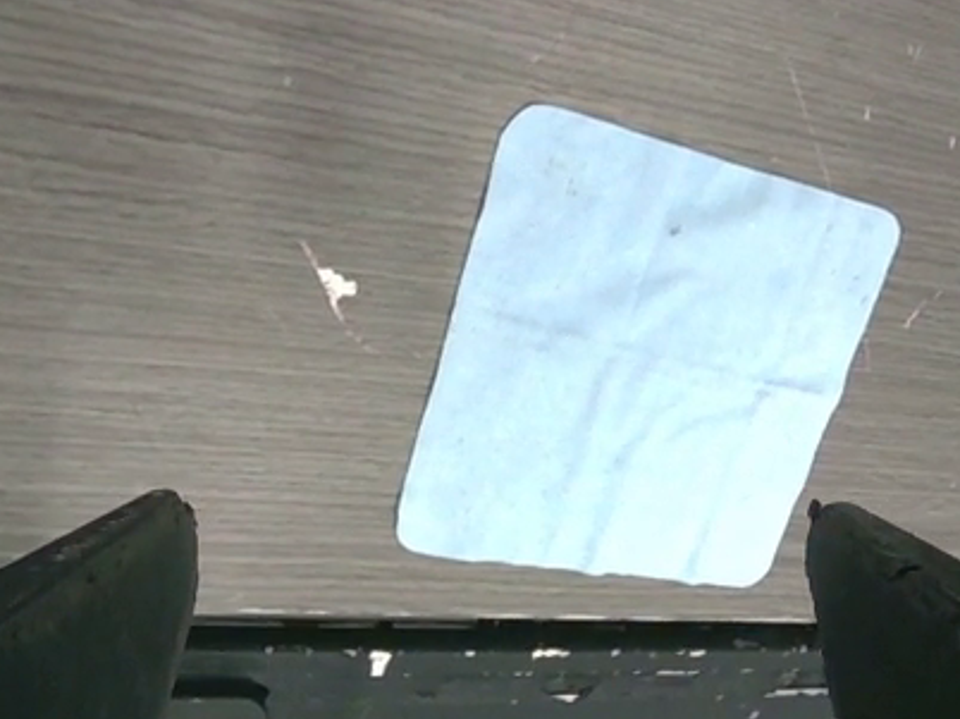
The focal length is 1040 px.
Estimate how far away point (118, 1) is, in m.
0.235
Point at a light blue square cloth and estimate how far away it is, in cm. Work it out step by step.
Position in the image: (674, 273)
Opposite edges: (579, 570), (709, 155)
Span in the image = √((709 - 579)² + (570 - 155)²) = 435 px
Real span ≈ 13.4 cm
Depth = focal length × real span / span in the image = 1040 × 13.4 / 435 = 32.0 cm
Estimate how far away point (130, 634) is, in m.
0.124
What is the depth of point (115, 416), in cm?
26.7
